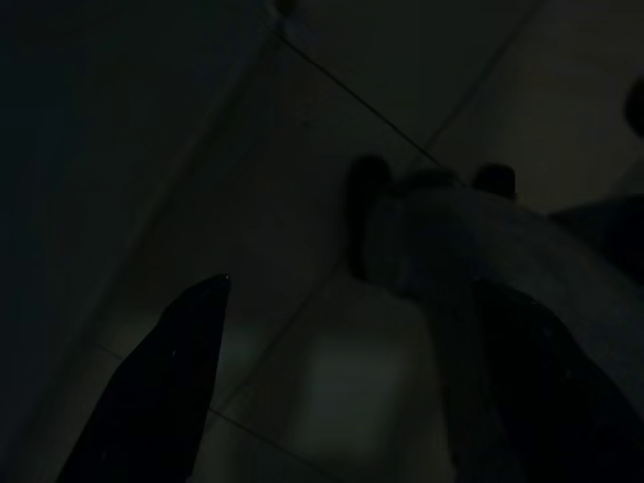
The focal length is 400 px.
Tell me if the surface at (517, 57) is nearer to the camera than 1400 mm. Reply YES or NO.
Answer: YES
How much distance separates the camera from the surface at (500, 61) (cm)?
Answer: 55.9 cm
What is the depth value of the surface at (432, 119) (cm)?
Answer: 57.3 cm
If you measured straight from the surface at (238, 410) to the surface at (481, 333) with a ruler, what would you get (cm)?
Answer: 64.9 cm
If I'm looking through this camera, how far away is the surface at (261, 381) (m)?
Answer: 0.656 m
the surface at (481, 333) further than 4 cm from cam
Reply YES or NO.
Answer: YES
